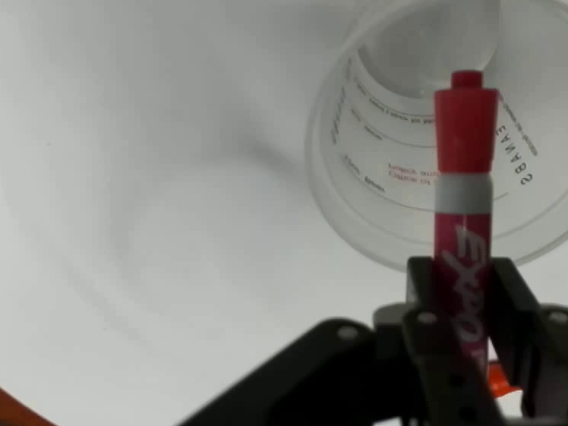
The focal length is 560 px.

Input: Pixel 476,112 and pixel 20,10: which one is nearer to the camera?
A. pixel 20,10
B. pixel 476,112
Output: B.
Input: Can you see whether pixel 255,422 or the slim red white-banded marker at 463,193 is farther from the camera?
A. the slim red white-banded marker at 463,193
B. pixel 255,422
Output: A.
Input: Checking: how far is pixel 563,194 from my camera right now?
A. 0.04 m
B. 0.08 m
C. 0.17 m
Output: C.
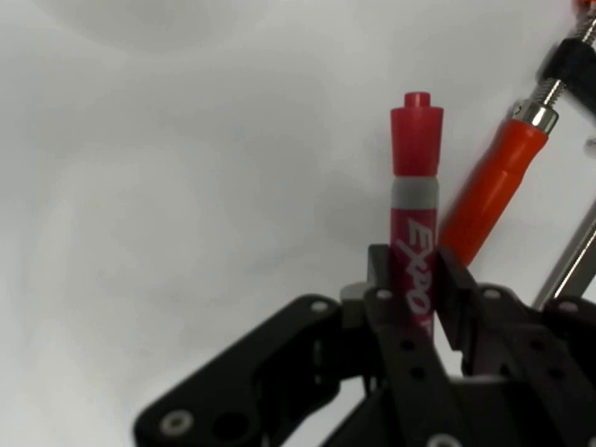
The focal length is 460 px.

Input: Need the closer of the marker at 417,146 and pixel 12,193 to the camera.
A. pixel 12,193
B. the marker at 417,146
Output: B.
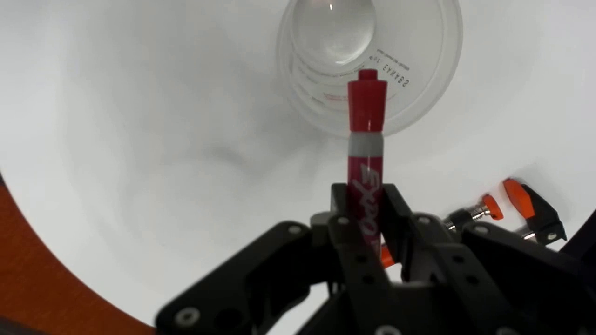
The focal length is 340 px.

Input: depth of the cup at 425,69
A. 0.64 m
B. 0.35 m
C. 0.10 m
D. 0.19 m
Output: D.
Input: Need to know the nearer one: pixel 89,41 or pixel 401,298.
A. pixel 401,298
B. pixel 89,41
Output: A.
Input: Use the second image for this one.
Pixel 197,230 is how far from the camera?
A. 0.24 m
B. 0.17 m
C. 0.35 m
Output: A.
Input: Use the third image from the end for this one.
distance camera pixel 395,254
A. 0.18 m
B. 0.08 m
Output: A.
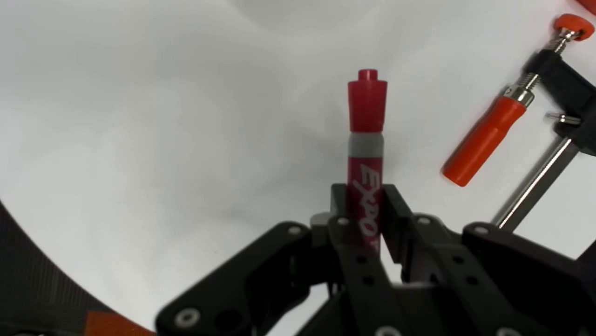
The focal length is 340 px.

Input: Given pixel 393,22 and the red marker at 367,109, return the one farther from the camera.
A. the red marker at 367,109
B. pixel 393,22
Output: B.
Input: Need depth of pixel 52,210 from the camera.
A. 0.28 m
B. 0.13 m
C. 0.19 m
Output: A.
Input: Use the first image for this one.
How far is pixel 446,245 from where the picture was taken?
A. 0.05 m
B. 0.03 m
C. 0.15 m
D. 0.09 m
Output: C.
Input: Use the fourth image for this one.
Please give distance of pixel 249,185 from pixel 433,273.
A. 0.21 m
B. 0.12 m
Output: A.
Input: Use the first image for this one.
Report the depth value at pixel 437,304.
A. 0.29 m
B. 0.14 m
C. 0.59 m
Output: B.
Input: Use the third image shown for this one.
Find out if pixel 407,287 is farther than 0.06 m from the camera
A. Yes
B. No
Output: A.
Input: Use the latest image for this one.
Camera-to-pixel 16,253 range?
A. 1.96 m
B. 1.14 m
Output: B.
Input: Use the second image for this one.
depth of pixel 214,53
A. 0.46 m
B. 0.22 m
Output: B.
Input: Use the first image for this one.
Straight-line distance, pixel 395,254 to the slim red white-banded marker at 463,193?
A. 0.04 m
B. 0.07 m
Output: A.
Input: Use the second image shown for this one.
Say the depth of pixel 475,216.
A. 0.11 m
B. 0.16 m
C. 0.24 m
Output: C.
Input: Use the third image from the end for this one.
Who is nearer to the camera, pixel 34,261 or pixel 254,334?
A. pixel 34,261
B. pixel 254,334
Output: B.
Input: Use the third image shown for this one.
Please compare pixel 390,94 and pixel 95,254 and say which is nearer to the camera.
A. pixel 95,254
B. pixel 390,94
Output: B.
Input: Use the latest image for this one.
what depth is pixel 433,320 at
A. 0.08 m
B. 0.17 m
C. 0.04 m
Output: A.
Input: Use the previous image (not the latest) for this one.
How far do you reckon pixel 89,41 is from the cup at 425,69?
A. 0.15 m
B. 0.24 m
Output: B.
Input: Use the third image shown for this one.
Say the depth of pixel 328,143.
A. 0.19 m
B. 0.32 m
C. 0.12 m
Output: B.
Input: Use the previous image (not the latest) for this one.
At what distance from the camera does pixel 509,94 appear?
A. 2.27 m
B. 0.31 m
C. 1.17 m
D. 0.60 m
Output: B.
